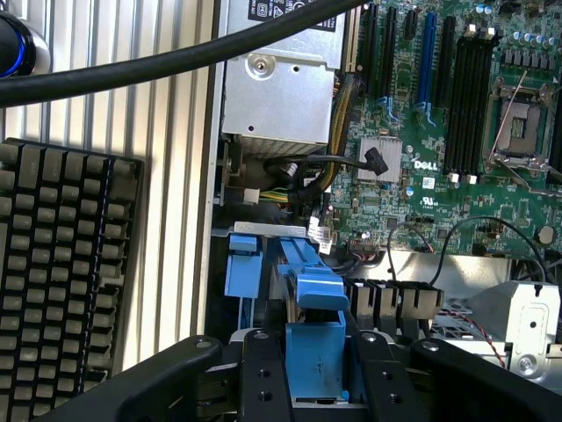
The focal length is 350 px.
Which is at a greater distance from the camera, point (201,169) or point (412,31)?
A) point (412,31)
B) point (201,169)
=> A) point (412,31)
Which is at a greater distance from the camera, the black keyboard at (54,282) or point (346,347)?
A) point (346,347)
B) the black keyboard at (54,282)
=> B) the black keyboard at (54,282)
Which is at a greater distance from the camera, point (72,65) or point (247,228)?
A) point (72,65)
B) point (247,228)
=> A) point (72,65)
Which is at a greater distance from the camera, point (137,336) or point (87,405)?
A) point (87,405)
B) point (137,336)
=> B) point (137,336)
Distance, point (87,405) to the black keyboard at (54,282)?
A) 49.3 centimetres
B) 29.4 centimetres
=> B) 29.4 centimetres
